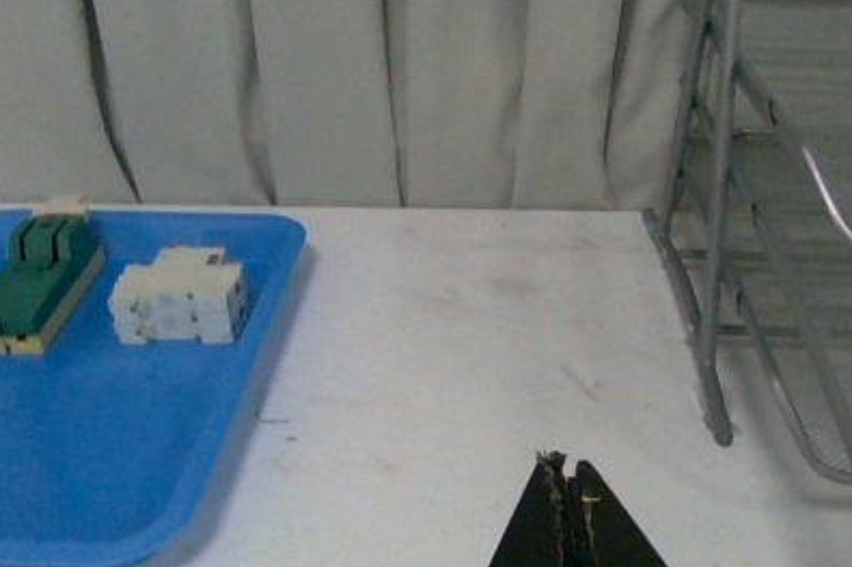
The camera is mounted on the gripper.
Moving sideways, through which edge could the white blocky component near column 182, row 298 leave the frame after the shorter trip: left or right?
left

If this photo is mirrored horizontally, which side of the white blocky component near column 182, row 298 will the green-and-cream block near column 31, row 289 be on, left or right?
right

